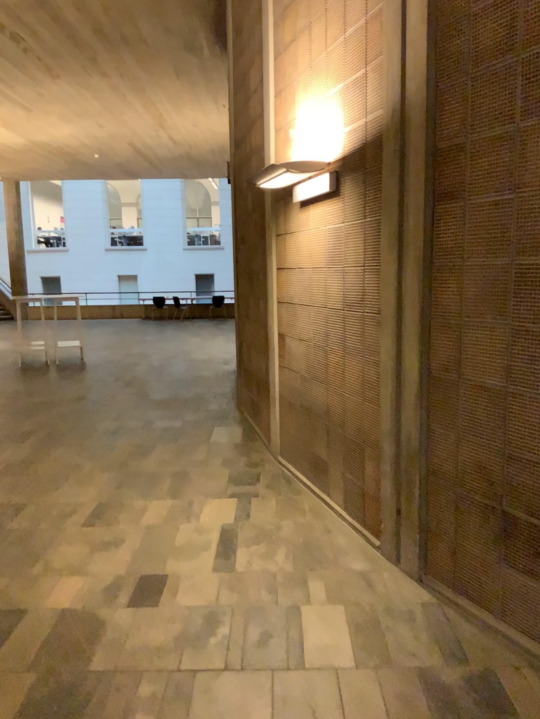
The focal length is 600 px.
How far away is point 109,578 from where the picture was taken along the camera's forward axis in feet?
9.96

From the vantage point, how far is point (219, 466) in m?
4.74

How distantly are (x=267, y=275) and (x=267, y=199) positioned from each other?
61 cm

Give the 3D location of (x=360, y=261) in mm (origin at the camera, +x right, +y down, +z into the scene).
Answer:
(487, -527, 3277)

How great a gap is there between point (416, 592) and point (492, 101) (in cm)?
220

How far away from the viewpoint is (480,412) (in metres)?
2.53

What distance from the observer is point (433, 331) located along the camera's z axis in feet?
9.04

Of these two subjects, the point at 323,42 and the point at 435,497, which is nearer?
the point at 435,497

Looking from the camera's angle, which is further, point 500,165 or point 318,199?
point 318,199

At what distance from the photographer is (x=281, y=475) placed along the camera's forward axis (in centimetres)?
459

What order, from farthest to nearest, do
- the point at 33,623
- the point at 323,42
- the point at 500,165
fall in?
the point at 323,42, the point at 33,623, the point at 500,165

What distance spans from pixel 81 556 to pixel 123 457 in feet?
5.56

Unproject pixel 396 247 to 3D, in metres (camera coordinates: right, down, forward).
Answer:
(0.60, -0.53, 2.88)

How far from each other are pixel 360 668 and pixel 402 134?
230cm

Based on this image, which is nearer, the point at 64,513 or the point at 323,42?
the point at 323,42

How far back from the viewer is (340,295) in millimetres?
3545

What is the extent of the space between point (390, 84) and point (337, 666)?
103 inches

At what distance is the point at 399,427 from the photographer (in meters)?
2.98

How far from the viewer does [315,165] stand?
3455 millimetres

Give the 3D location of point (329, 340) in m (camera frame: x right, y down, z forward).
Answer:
(0.37, -0.11, 3.78)

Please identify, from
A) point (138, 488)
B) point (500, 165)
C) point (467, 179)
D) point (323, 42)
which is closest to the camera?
point (500, 165)

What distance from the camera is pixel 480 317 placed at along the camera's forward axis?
2.48 metres

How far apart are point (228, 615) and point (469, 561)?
3.63 feet
